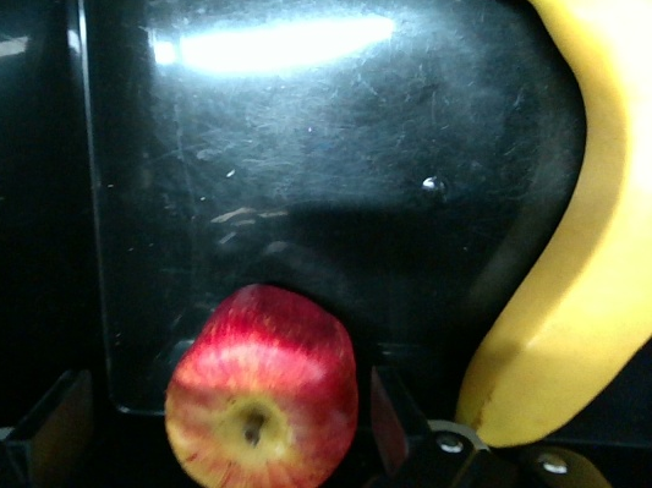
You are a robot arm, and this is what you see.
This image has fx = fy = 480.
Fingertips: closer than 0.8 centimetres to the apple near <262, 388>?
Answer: No
